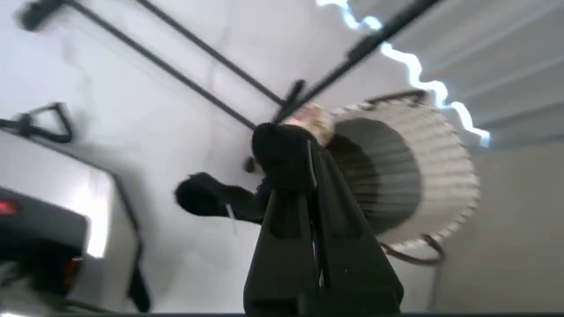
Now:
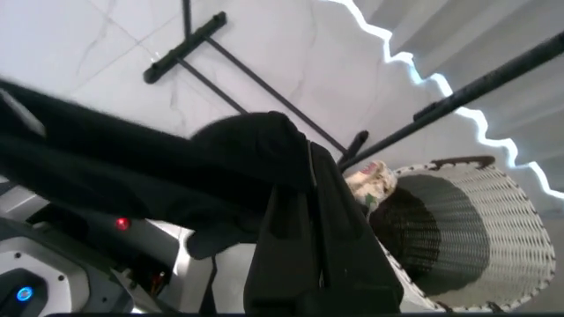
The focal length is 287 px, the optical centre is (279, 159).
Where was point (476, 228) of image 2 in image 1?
[411, 168]
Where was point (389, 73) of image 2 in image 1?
[323, 17]
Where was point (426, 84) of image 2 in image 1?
[360, 27]
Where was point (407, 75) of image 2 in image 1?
[341, 18]
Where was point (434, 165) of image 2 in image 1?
[368, 104]
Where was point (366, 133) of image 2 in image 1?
[302, 82]
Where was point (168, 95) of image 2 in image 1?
[60, 46]
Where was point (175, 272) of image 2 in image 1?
[91, 254]
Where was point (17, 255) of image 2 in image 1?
out of view
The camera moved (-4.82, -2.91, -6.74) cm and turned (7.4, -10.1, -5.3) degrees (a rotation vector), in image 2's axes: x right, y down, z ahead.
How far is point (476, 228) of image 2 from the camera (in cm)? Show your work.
Same point in image 1: (411, 168)
Lens distortion: small
Corrected for the turn = (411, 168) rotated by (-7.4, 10.1, 5.3) degrees = (478, 225)
Shift in y = 225 - 228 = -3 px, too small to triangulate
Depth by eye ≈ 82.9 cm
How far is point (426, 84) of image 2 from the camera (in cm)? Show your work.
Same point in image 1: (360, 27)
Lens distortion: small
Corrected for the turn = (360, 27) rotated by (-7.4, 10.1, 5.3) degrees = (423, 73)
Shift in y = 73 - 84 = -11 px
Pixels from centre = 73 - 159 = -86 px
Depth = (focal length × move down - pixels from centre × move ahead) / shift = (287 × (-2.91) - (-86) × (-6.74)) / (-11) = (-835.17 - 579.64) / (-11) = -1414.81 / (-11) = 128.6 cm
